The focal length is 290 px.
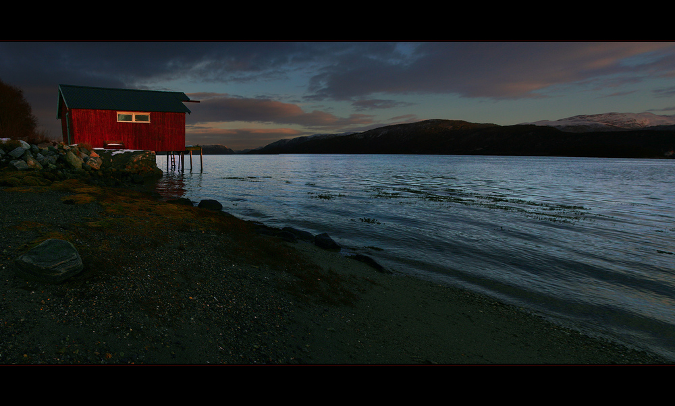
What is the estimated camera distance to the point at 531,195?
2595cm

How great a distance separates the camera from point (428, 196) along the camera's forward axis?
23672mm

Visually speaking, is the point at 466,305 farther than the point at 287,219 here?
No

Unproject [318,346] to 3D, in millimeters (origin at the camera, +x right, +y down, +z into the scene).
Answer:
(-296, 2217, 4441)

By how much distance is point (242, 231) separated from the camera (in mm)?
10273

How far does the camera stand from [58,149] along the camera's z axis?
21.5m

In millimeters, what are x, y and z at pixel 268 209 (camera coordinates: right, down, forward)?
(-4282, 401, 18047)

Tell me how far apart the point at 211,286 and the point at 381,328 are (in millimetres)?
3304

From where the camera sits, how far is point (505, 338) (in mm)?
5414

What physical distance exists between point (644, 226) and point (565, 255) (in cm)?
842

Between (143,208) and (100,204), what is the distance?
4.23ft

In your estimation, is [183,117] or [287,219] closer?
[287,219]

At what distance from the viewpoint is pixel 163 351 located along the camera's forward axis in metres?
3.61

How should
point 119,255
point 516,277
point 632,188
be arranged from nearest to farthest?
point 119,255 < point 516,277 < point 632,188

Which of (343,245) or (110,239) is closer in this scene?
(110,239)

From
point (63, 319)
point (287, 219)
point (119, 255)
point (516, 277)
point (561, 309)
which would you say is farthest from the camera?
point (287, 219)

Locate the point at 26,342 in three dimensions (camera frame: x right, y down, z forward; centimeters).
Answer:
(-346, 155, 321)

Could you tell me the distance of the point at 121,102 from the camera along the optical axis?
31.6 meters

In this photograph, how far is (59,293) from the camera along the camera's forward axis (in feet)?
13.5

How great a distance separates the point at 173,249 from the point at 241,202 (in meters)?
13.9

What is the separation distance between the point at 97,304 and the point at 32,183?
12.5 meters

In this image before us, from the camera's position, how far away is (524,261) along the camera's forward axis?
32.0 feet

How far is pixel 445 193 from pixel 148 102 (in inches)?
1312
